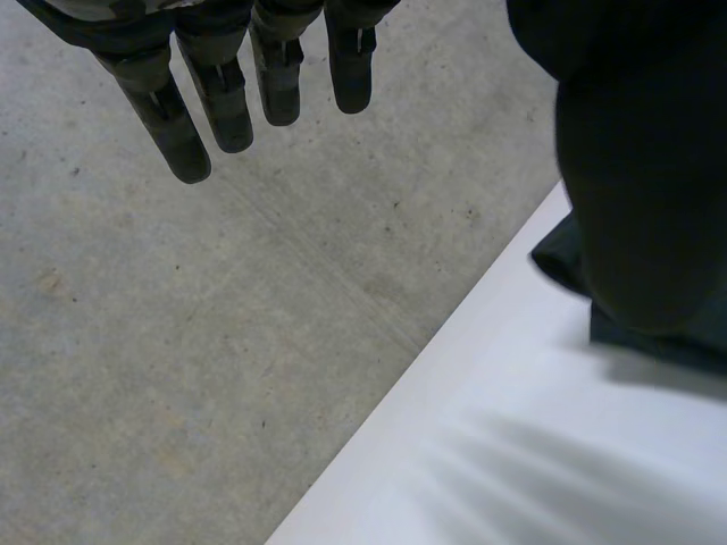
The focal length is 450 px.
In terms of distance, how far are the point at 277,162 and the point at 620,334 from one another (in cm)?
47.6

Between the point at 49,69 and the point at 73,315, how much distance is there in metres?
0.31

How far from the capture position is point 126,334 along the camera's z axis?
544 mm

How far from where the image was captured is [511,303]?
0.49 m

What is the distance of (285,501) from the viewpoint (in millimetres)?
567

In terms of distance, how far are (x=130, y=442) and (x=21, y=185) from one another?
33.7cm

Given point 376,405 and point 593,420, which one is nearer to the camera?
point 593,420

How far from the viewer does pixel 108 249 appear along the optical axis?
1.805ft

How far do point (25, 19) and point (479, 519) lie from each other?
744 mm

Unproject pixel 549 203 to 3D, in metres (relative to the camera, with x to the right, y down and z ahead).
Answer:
(0.278, -0.109, 0.670)

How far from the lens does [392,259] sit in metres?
0.64

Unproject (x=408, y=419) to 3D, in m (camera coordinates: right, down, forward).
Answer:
(0.047, 0.155, 0.482)

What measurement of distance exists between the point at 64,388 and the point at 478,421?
0.47 m

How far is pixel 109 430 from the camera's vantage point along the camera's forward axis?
1.733 ft

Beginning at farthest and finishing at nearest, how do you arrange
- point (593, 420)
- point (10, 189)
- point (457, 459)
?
point (10, 189) → point (457, 459) → point (593, 420)

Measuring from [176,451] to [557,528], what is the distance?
464 millimetres

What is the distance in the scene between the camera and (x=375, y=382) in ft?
2.01

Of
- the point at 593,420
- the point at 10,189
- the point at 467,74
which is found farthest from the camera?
the point at 467,74

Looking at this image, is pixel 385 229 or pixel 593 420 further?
pixel 385 229

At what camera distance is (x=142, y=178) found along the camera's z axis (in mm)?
569

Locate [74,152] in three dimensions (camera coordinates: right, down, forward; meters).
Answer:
(-0.363, -0.155, 0.553)

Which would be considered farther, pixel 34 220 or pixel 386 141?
pixel 386 141

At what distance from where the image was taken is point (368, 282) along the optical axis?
627 mm
